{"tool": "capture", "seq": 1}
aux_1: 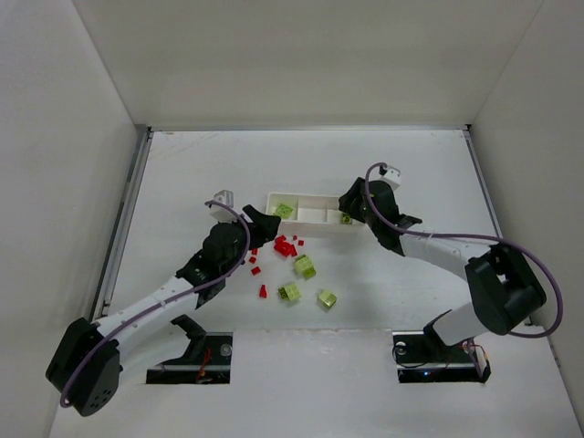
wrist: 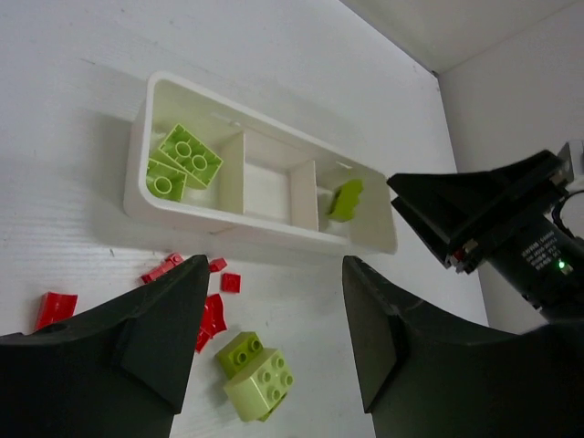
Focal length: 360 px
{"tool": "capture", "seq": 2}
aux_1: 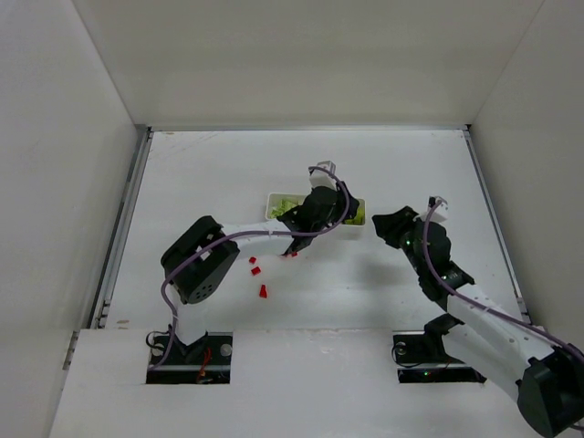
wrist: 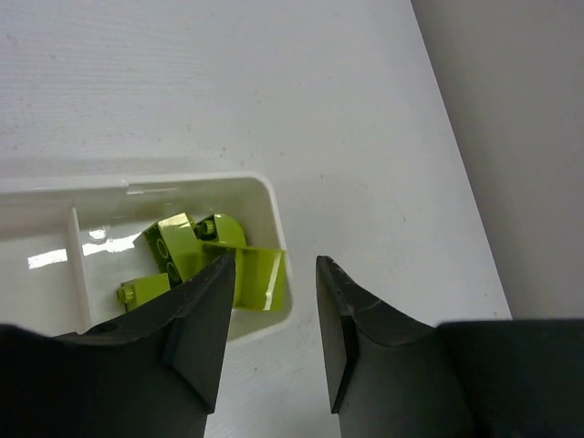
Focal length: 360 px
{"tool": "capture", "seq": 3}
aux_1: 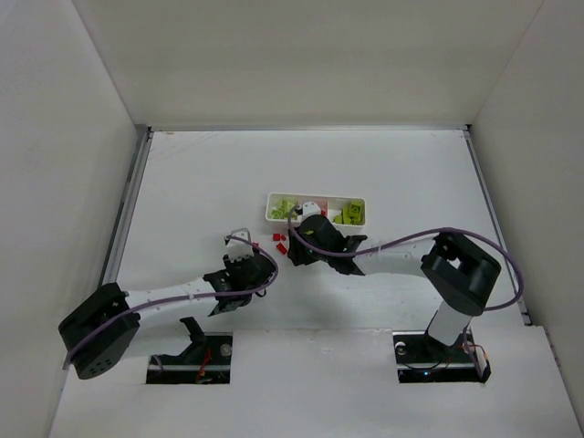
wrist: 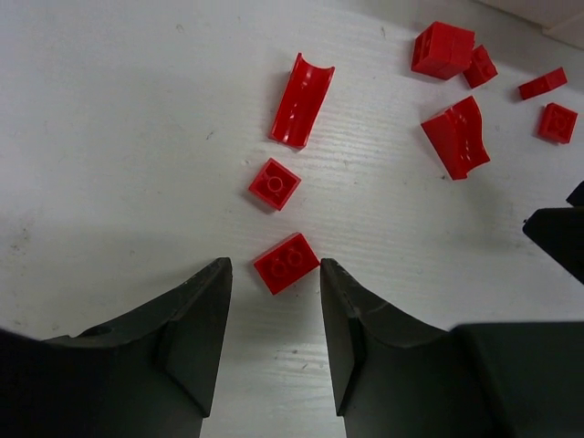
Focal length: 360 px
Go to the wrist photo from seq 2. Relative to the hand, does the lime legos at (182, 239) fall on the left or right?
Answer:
left
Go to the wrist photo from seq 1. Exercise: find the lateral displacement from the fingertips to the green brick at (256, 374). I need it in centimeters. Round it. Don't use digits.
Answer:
two centimetres left
